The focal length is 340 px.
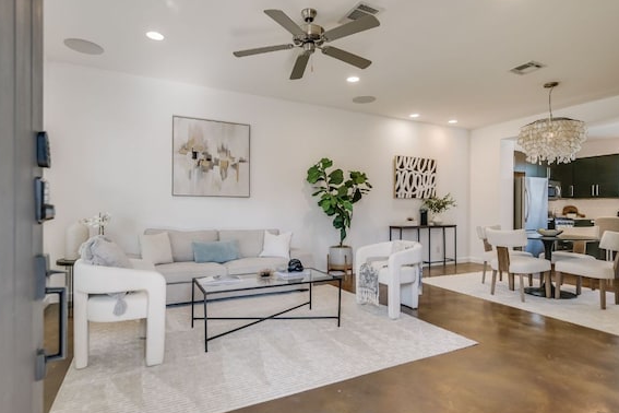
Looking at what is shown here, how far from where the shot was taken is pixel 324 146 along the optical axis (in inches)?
229

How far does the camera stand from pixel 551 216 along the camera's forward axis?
8.09m

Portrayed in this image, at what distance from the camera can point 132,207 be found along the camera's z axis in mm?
4461

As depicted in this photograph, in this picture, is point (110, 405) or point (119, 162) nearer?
point (110, 405)

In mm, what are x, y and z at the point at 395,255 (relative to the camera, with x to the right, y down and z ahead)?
(915, 516, 3639)

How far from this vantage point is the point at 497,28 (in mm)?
3223

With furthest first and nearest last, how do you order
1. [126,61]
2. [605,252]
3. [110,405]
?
[605,252], [126,61], [110,405]

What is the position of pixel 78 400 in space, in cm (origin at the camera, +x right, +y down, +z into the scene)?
(-140, 117, 207)

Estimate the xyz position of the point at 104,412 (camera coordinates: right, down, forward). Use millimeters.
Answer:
(-1171, 1174, 1954)

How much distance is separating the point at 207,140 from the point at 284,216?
1.63 metres

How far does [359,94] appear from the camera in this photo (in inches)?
203

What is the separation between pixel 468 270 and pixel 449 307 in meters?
2.62

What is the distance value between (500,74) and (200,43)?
3624 mm

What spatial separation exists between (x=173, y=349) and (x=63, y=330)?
204 cm

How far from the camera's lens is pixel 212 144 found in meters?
4.89

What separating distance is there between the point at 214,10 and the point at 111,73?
86.0 inches

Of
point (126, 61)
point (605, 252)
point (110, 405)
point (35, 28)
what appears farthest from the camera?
point (605, 252)

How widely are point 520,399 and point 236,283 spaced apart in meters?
2.25

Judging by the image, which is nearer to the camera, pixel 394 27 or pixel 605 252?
pixel 394 27

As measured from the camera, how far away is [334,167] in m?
5.90

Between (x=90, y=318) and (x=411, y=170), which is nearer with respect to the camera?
(x=90, y=318)

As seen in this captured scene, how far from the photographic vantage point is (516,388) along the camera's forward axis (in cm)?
225

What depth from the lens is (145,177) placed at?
4.54 metres
